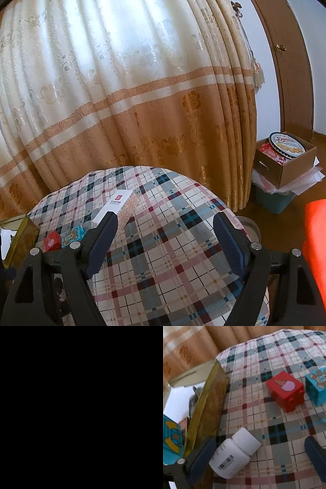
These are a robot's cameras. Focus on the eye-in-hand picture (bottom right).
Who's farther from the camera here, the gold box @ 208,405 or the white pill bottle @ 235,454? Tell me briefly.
That would be the gold box.
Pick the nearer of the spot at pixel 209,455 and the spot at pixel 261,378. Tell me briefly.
The closer one is the spot at pixel 209,455.
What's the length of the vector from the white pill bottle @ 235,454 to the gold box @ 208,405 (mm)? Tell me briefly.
The distance is about 81 mm.
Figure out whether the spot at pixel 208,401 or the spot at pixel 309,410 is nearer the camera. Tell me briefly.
The spot at pixel 309,410 is the nearer one.
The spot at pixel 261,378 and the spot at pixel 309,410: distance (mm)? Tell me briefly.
Roughly 101 mm in a straight line.
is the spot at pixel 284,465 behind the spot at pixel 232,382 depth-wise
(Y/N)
N
